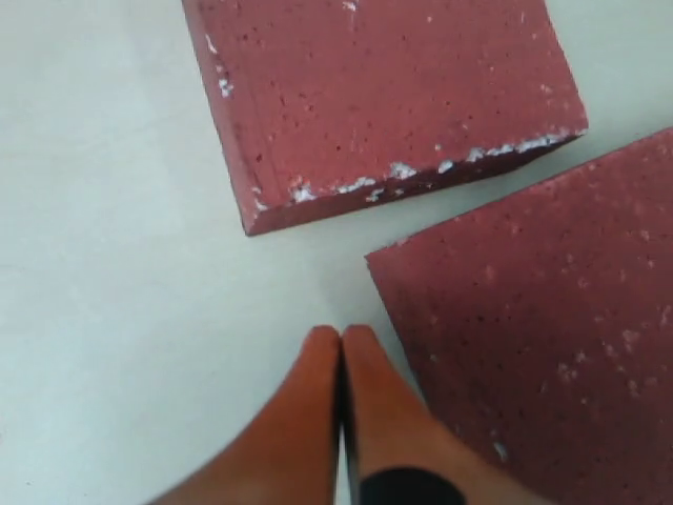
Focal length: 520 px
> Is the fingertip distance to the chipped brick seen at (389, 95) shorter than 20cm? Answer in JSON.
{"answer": true}
